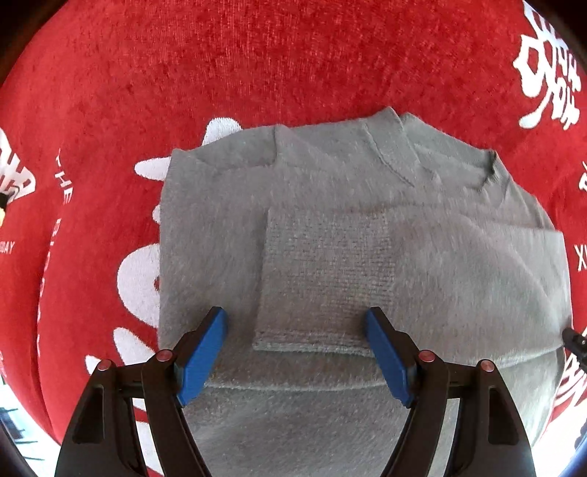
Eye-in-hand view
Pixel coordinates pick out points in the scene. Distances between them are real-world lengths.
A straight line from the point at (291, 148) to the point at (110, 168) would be 192 mm long.
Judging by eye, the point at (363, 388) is 101 mm from the camera.
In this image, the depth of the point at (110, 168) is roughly 166 mm.
